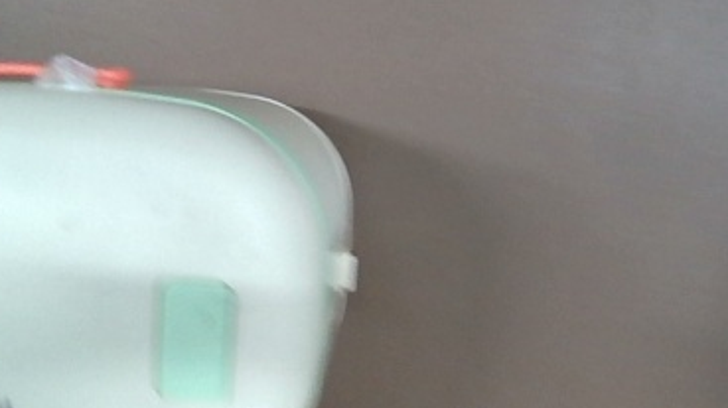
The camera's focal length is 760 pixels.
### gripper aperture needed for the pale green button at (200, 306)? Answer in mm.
25 mm.

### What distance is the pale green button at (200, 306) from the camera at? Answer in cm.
26.2 cm.

